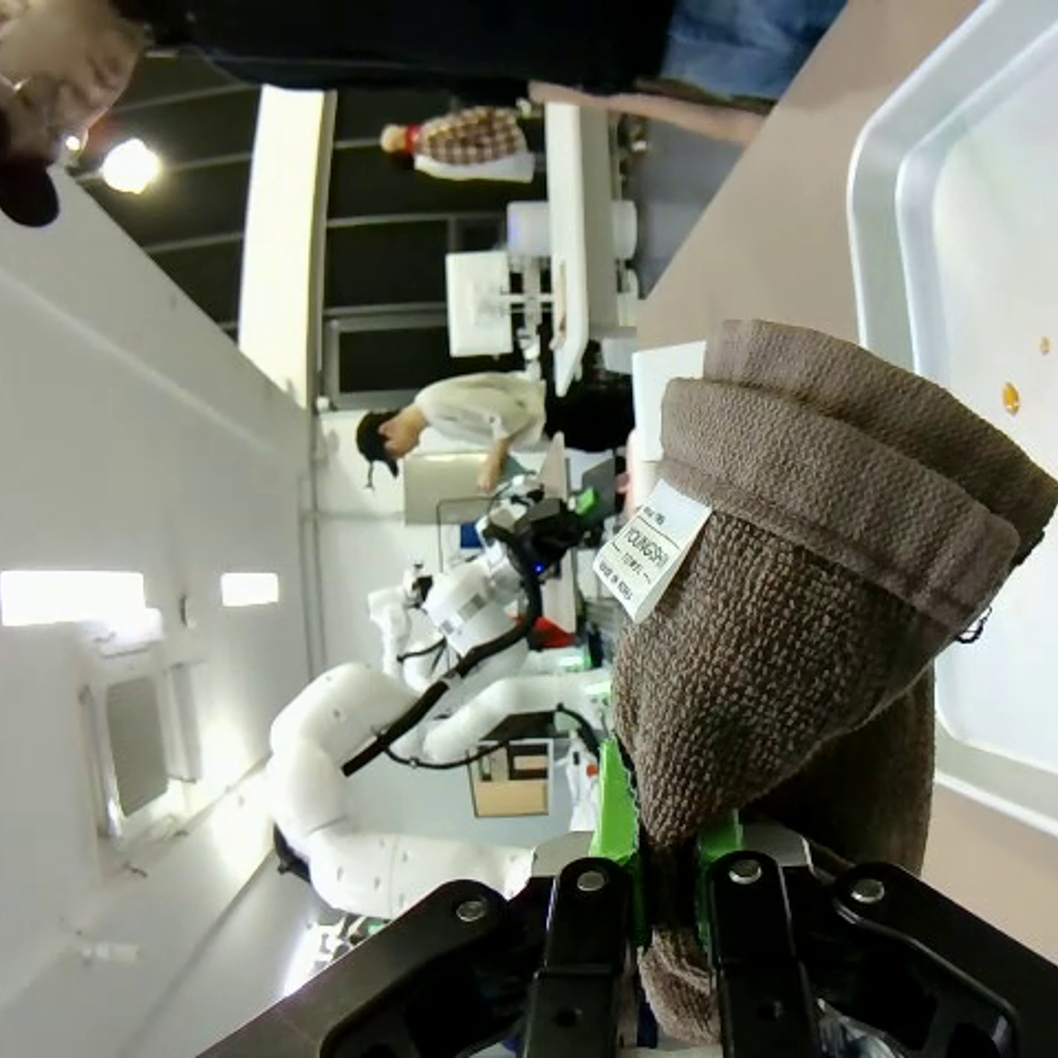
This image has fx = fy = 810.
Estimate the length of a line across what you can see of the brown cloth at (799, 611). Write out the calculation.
True size ≈ 6.9 cm
Endpoints: (720, 817), (894, 367)
Size in the image = √((894 − 720)² + (817 − 367)²) = 482 px
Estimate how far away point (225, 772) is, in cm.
356.6
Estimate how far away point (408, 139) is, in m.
4.402
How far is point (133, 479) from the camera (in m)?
2.854
